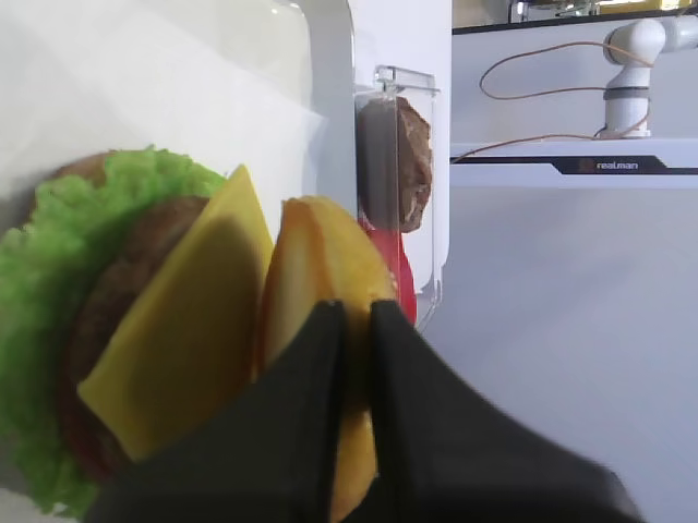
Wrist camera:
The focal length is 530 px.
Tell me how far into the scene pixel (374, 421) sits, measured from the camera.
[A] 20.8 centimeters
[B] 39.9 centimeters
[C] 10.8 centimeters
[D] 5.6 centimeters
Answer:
C
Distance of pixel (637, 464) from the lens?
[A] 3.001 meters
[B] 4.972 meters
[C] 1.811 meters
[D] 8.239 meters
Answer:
C
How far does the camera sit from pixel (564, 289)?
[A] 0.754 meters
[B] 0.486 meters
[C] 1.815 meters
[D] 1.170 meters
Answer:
C
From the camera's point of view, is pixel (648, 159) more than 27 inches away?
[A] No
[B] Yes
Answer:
B
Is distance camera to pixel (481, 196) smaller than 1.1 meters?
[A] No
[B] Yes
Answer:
A
